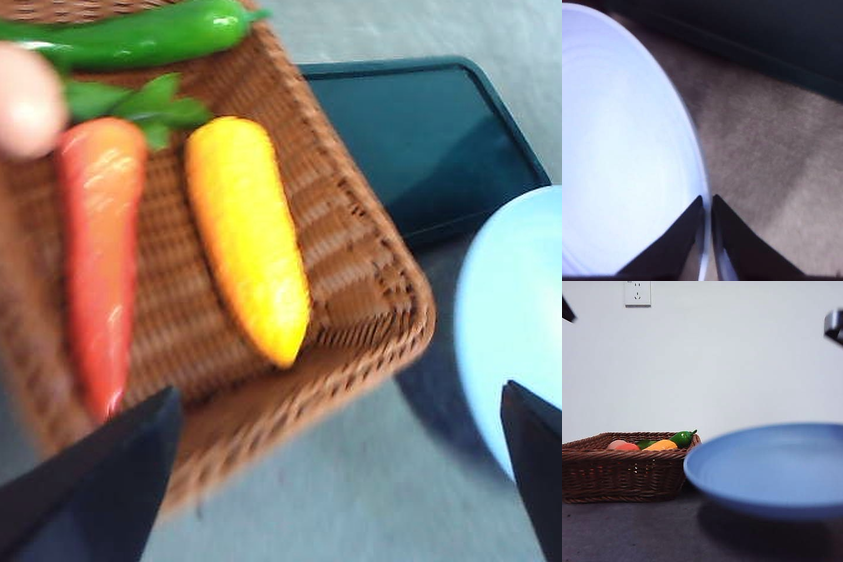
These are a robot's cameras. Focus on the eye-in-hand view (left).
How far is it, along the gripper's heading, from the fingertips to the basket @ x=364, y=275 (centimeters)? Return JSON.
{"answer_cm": 19}
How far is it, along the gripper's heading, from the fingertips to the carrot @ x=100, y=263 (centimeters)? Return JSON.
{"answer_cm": 14}
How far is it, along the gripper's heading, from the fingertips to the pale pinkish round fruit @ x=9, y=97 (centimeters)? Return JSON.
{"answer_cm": 17}
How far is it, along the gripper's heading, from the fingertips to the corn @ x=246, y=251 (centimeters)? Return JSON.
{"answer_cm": 16}
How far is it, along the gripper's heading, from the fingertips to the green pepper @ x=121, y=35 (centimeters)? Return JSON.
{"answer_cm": 24}
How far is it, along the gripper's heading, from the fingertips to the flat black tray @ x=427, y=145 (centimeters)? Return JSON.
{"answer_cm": 37}
